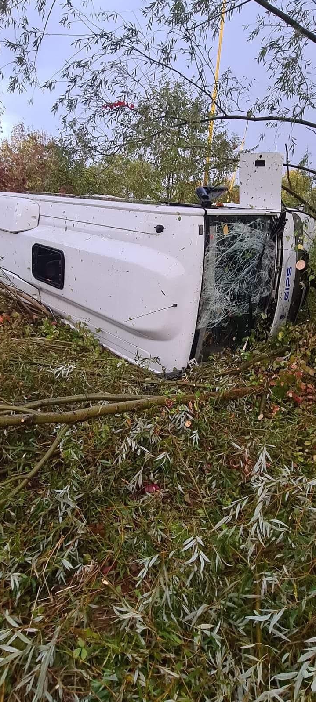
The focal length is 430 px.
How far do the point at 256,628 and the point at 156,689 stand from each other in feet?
1.19

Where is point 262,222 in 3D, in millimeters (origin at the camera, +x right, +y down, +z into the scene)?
(835, -1044, 3419)

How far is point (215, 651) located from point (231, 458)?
44.1 inches

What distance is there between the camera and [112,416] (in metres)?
2.62

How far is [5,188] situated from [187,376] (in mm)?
9637

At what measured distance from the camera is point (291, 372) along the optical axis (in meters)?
3.12

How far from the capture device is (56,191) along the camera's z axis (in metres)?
8.27

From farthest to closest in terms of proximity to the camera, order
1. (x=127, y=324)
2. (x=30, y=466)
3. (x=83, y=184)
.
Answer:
(x=83, y=184) → (x=127, y=324) → (x=30, y=466)

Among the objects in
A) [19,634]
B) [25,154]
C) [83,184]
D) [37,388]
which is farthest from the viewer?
[25,154]

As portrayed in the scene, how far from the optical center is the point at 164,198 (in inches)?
254

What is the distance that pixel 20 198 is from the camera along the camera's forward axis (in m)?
5.13

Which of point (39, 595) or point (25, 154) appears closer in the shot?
point (39, 595)

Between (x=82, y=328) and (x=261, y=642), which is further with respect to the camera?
(x=82, y=328)

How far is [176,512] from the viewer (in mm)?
2167

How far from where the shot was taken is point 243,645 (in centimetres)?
145

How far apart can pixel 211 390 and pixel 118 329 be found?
117cm

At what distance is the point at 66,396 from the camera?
2725 mm

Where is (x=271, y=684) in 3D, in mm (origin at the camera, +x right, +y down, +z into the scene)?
(340, 997, 1369)

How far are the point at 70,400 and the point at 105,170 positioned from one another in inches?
216

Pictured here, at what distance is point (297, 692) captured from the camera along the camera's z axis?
3.93 feet

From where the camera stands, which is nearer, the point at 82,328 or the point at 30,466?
the point at 30,466

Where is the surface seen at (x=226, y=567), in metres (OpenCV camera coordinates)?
(0.27, 0.86, 1.78)

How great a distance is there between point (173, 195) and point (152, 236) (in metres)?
3.35
